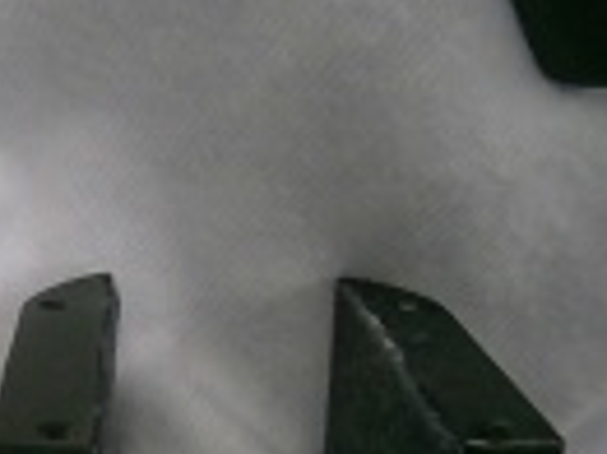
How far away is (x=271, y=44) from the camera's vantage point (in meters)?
0.088

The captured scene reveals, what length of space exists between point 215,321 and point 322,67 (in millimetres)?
24

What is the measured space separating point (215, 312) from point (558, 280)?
0.102 ft

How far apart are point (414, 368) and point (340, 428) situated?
0.015 metres

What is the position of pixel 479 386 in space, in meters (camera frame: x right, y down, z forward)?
(0.012, 0.011, 0.074)

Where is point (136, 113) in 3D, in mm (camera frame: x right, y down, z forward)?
(-14, -10, 87)

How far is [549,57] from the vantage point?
3.35 inches

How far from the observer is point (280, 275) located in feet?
0.299

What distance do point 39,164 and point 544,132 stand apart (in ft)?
0.142

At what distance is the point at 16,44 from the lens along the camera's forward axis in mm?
83

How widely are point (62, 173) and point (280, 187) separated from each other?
20mm

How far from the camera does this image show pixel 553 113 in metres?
0.090

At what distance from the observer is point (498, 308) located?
94 millimetres

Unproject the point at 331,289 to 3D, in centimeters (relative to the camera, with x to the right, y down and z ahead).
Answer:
(0.2, 0.6, 9.2)

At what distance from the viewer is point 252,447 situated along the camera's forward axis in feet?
0.303

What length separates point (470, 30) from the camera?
0.284 ft

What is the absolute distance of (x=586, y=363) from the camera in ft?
0.322
